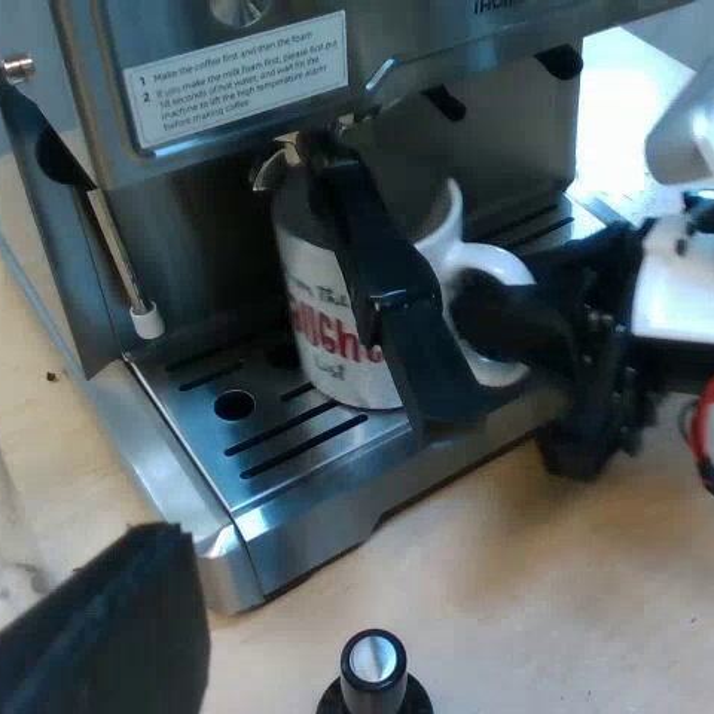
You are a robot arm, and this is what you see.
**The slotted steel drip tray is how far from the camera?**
41 cm

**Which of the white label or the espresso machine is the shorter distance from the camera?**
the white label

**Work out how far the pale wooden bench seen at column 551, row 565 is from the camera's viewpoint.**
44 cm

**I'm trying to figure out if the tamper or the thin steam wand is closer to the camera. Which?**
the tamper

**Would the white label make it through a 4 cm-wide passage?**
yes

